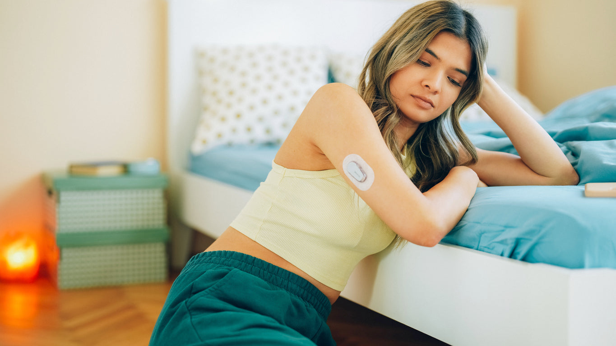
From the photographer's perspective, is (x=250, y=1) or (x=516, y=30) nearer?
(x=250, y=1)

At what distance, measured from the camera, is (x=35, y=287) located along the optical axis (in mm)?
2164

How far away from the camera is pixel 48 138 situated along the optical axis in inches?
92.3

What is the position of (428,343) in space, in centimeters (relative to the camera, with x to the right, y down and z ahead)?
(37, 53, 154)

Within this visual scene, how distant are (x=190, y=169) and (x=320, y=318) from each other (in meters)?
1.50

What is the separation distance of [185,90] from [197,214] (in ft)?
2.11

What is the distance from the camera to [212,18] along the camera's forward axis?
2467mm

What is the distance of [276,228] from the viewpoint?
1.03 m

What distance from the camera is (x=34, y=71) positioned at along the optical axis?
2305mm

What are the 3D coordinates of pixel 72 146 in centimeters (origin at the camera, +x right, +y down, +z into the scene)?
(-113, -13, 239)

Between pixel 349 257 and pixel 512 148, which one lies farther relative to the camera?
pixel 512 148

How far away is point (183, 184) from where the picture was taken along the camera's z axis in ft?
7.75

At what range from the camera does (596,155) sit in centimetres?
108

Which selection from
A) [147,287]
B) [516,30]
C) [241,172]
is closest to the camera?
[241,172]

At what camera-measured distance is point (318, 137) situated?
0.96 meters

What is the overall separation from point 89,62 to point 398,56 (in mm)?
1886

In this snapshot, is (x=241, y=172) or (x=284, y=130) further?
(x=284, y=130)

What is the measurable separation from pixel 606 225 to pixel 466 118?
1.50 metres

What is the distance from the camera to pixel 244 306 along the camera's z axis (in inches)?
36.3

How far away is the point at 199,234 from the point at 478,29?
207 cm

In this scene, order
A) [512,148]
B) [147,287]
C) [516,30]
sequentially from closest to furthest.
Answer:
[512,148]
[147,287]
[516,30]

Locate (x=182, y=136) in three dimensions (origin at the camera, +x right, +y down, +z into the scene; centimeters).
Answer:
(-62, -18, 245)

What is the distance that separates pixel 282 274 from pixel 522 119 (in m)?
0.67
